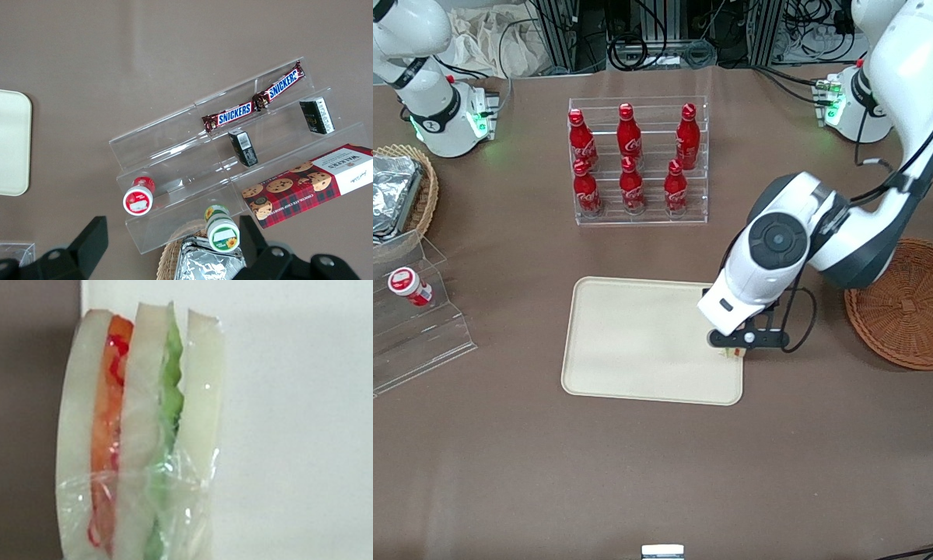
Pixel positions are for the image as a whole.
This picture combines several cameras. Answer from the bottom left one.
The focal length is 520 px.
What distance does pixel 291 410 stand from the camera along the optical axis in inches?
12.05

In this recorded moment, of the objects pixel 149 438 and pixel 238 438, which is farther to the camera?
pixel 238 438

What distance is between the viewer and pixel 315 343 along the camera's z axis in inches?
11.62

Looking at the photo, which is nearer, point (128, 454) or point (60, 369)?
point (128, 454)

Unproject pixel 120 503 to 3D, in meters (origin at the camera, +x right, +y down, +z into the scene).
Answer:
(-0.017, 0.022, 0.136)

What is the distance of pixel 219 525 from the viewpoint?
32.6 centimetres

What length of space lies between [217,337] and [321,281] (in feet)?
0.481

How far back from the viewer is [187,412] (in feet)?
0.498

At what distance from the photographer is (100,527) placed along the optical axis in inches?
5.25

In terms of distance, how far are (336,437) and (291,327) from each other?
74mm

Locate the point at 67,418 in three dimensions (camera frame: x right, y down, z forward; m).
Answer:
(-0.033, -0.001, 0.146)

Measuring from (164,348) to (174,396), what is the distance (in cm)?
1.5

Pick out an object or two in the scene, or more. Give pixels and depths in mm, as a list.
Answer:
- sandwich (137,469): 140 mm

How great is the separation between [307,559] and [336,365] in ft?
0.420

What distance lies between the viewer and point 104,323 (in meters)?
0.161

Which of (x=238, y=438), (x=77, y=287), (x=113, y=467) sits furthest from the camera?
(x=238, y=438)

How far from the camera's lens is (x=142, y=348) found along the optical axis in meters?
0.154

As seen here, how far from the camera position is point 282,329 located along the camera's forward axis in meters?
0.292
